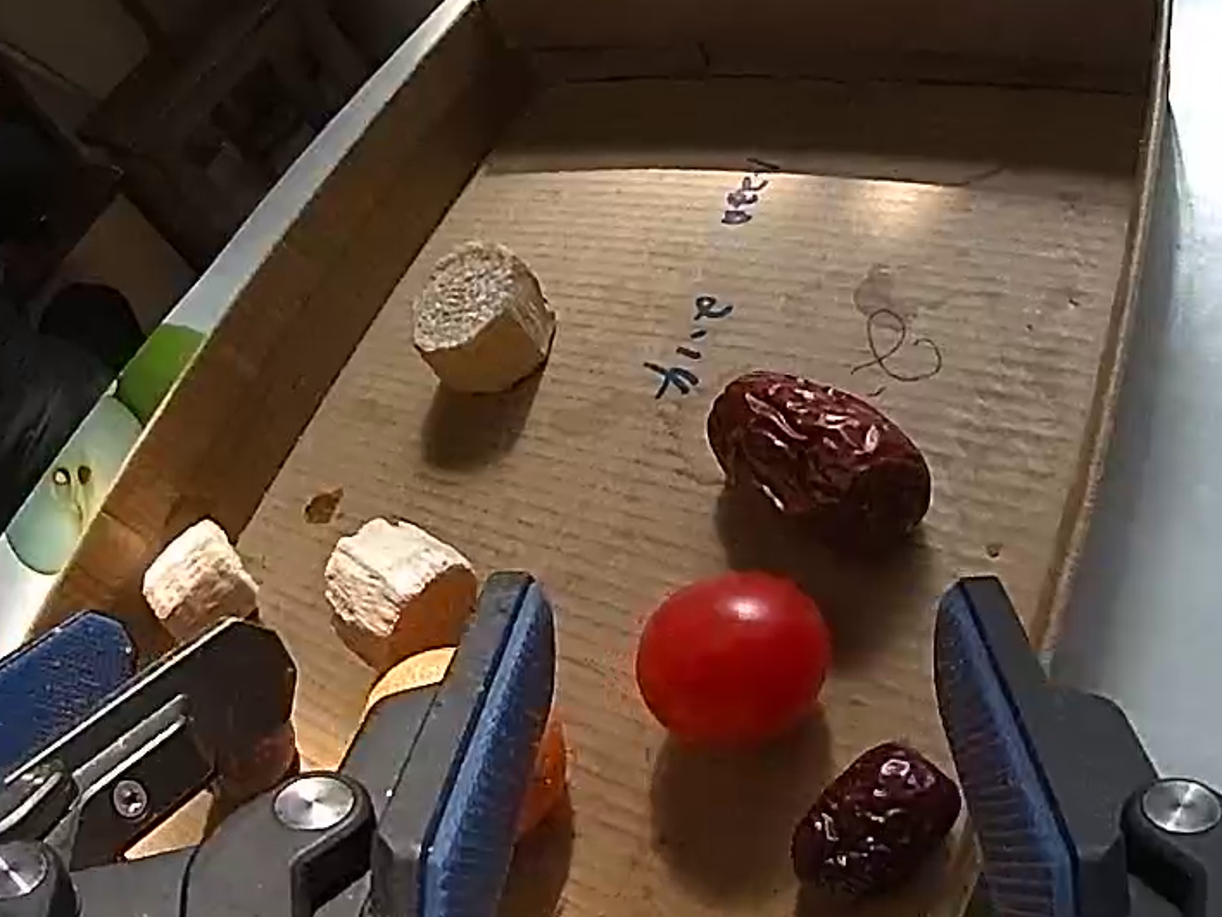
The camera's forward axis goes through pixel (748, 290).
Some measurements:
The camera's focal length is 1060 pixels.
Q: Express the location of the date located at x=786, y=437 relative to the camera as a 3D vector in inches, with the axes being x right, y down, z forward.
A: 0.3, 0.8, 7.2
